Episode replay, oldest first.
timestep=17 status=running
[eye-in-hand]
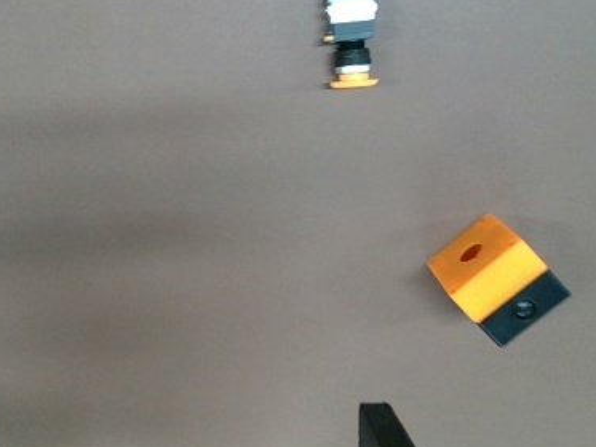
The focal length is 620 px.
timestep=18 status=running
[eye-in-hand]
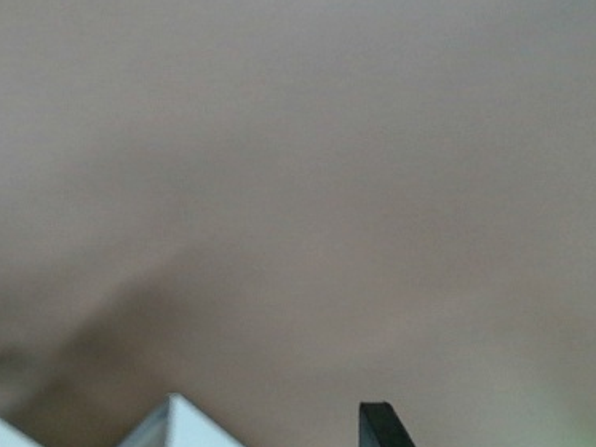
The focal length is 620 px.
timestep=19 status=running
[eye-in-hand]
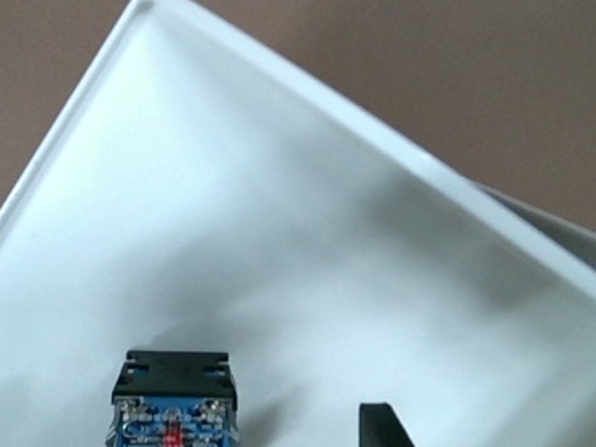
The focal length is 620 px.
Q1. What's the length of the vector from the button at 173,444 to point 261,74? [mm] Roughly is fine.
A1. Roughly 107 mm.

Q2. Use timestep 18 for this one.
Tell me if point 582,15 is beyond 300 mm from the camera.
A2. yes

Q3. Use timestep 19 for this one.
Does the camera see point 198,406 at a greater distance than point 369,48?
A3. no

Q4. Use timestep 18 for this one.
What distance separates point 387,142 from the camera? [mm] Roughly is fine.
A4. About 520 mm from the camera.

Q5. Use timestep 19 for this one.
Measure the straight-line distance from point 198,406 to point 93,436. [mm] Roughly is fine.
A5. I get 59 mm.

